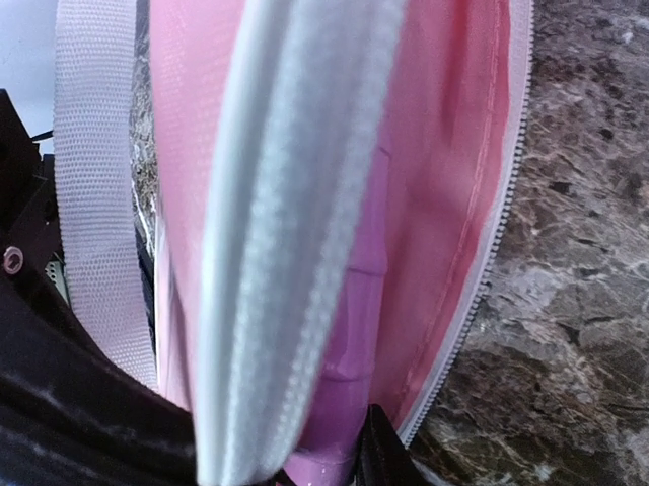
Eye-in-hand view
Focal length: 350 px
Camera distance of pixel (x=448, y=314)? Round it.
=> Pixel (x=448, y=314) sits about 3 inches away.
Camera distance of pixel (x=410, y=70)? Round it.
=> Pixel (x=410, y=70) sits about 3 inches away.
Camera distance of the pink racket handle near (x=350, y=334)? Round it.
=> The pink racket handle near (x=350, y=334) sits about 3 inches away.
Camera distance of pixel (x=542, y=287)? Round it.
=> Pixel (x=542, y=287) sits about 3 inches away.
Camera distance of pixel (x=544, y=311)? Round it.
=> Pixel (x=544, y=311) sits about 3 inches away.
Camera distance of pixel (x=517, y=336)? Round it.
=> Pixel (x=517, y=336) sits about 3 inches away.
